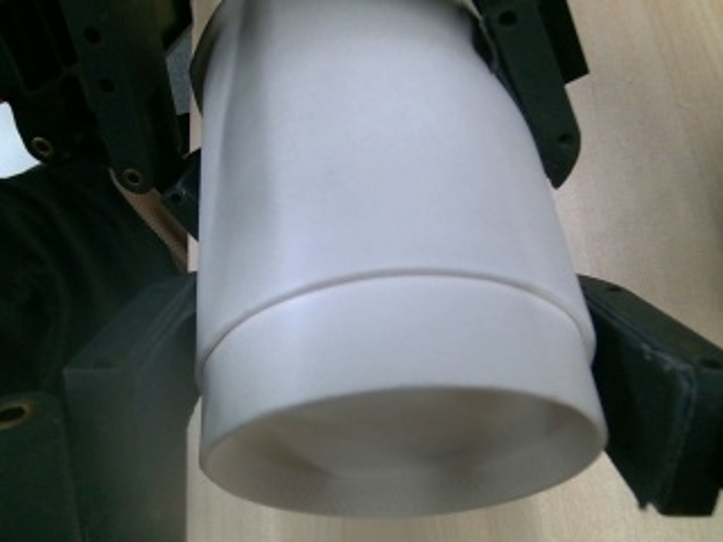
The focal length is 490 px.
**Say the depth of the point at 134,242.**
28 centimetres.

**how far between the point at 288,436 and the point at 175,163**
8 centimetres.

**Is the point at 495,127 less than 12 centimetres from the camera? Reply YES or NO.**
YES.

